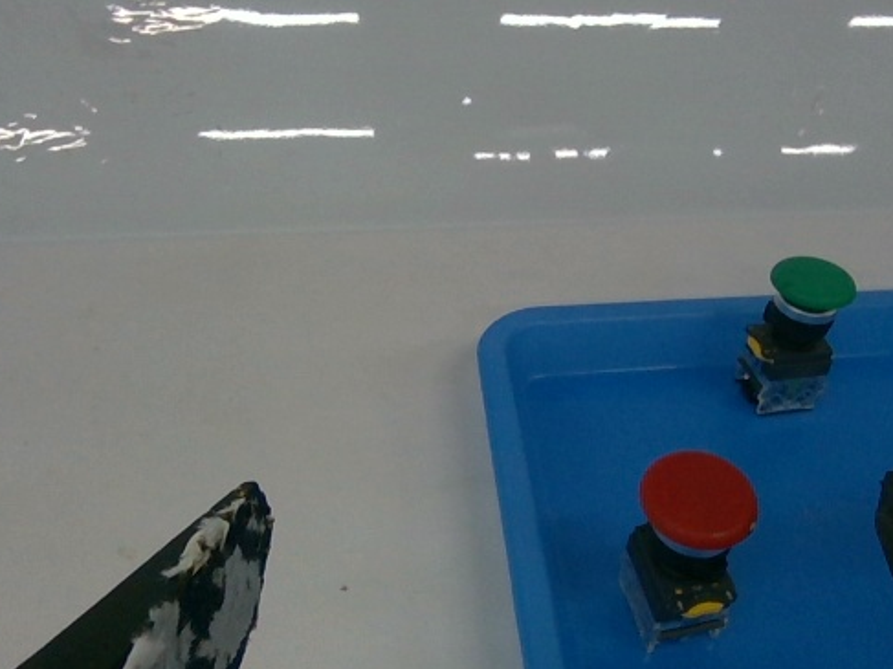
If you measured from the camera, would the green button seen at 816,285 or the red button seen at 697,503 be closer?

the red button

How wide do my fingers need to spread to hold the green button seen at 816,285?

~3.8 centimeters

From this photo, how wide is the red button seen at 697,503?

~3.8 centimeters

